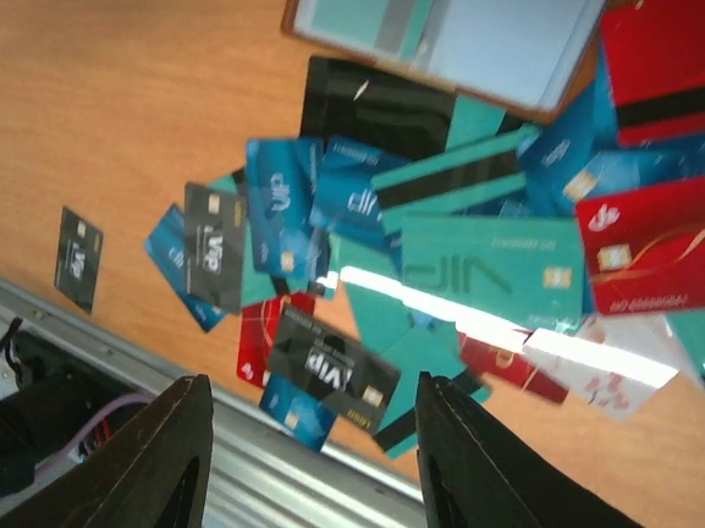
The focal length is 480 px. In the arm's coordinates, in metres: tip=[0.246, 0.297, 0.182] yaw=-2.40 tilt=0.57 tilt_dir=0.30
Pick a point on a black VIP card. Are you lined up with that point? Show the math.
Black VIP card: pixel (323, 362)
Going straight down, the gripper lands at: (484, 238)
Offset right in the image: about -0.091 m
Offset up in the image: about -0.092 m
Image right, in the arm's axes = (cos(yaw), sin(yaw)) = (cos(-2.40), sin(-2.40)) = (-0.737, -0.675)
Image up, in the arm's axes = (-sin(yaw), cos(yaw)) = (0.675, -0.737)
Move = offset right * image right + offset up * image up = -0.091 * (-0.737, -0.675) + (-0.092) * (0.675, -0.737) = (0.005, 0.129) m
New position = tip + move = (0.246, 0.297) + (0.005, 0.129) = (0.251, 0.426) m
Distance to move = sqrt(0.005^2 + 0.129^2) = 0.129 m
Lined up (within 0.02 m)? 0.129 >= 0.02, so no
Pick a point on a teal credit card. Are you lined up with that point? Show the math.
Teal credit card: pixel (513, 270)
Going straight down, the gripper lands at: (484, 238)
Offset right in the image: about 0.015 m
Offset up in the image: about -0.014 m
Image right, in the arm's axes = (cos(yaw), sin(yaw)) = (cos(-2.40), sin(-2.40)) = (-0.737, -0.675)
Image up, in the arm's axes = (-sin(yaw), cos(yaw)) = (0.675, -0.737)
Move = offset right * image right + offset up * image up = 0.015 * (-0.737, -0.675) + (-0.014) * (0.675, -0.737) = (-0.021, 0.000) m
New position = tip + move = (0.246, 0.297) + (-0.021, 0.000) = (0.225, 0.297) m
Distance to move = sqrt((-0.021)^2 + 0.000^2) = 0.021 m
Lined up (within 0.02 m)? 0.021 >= 0.02, so no
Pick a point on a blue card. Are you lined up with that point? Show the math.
Blue card: pixel (163, 246)
Going straight down, the gripper lands at: (484, 238)
Offset right in the image: about -0.226 m
Offset up in the image: about -0.034 m
Image right, in the arm's axes = (cos(yaw), sin(yaw)) = (cos(-2.40), sin(-2.40)) = (-0.737, -0.675)
Image up, in the arm's axes = (-sin(yaw), cos(yaw)) = (0.675, -0.737)
Move = offset right * image right + offset up * image up = -0.226 * (-0.737, -0.675) + (-0.034) * (0.675, -0.737) = (0.144, 0.178) m
New position = tip + move = (0.246, 0.297) + (0.144, 0.178) = (0.390, 0.475) m
Distance to move = sqrt(0.144^2 + 0.178^2) = 0.229 m
Lined up (within 0.02 m)? 0.229 >= 0.02, so no
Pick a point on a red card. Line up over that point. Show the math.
Red card: pixel (644, 235)
Going straight down, the gripper lands at: (484, 238)
Offset right in the image: about 0.064 m
Offset up in the image: about 0.009 m
Image right, in the arm's axes = (cos(yaw), sin(yaw)) = (cos(-2.40), sin(-2.40)) = (-0.737, -0.675)
Image up, in the arm's axes = (-sin(yaw), cos(yaw)) = (0.675, -0.737)
Move = offset right * image right + offset up * image up = 0.064 * (-0.737, -0.675) + 0.009 * (0.675, -0.737) = (-0.041, -0.050) m
New position = tip + move = (0.246, 0.297) + (-0.041, -0.050) = (0.205, 0.247) m
Distance to move = sqrt((-0.041)^2 + (-0.050)^2) = 0.065 m
Lined up before the move (within 0.02 m)? 0.065 >= 0.02, so no
